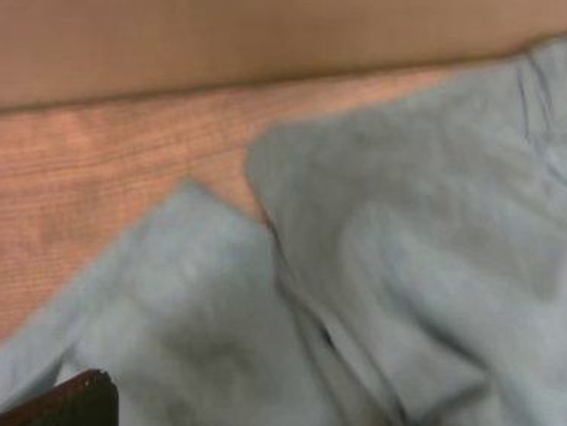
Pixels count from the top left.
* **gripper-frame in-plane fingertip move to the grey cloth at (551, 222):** 11.1 centimeters right / 4.5 centimeters down
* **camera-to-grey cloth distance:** 27.0 centimeters
